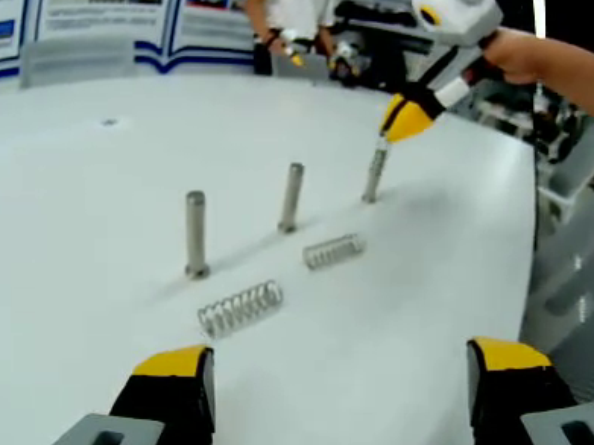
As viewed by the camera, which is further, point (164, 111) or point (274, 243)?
point (164, 111)

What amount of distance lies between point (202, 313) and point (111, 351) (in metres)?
0.059

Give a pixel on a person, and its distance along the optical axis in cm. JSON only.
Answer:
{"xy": [292, 2], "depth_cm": 125.9}

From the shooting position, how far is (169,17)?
1795mm

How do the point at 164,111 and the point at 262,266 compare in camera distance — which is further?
the point at 164,111

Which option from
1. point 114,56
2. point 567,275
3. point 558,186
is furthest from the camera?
point 558,186

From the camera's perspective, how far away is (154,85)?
0.792m

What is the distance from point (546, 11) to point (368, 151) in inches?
169.23

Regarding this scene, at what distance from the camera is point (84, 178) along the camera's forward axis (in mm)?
290

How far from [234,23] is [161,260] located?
2.560 m

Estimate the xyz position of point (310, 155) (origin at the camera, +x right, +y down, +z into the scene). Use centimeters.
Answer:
(1.9, -9.7, 46.2)

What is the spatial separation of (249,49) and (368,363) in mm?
2748

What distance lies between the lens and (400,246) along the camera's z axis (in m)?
0.284

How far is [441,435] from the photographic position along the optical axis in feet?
0.420

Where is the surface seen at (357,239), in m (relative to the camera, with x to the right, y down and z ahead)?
(0.052, 0.014, 0.271)

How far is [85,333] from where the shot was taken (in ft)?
0.485

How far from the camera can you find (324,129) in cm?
61.3

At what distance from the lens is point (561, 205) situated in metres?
0.778
